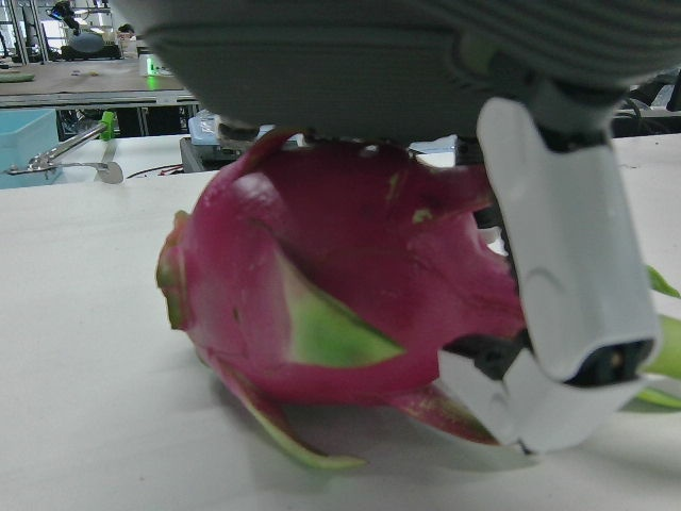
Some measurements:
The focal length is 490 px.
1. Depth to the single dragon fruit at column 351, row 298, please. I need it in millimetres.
Close to 131 mm.
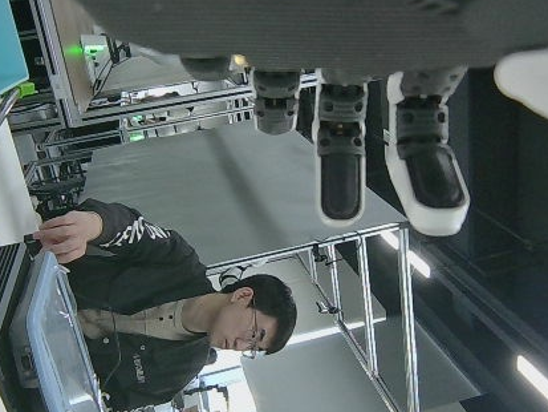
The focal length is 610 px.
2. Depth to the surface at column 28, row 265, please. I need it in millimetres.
Close to 775 mm.
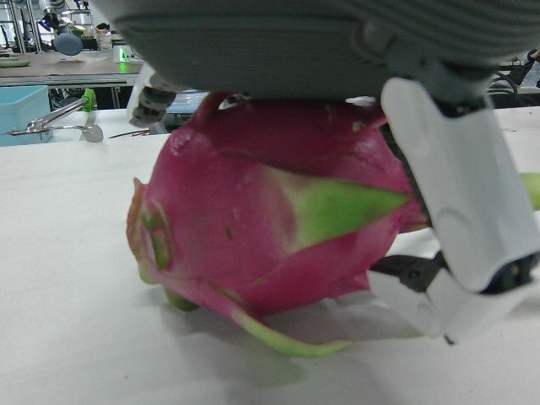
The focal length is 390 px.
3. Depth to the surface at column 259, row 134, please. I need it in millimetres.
Close to 116 mm.
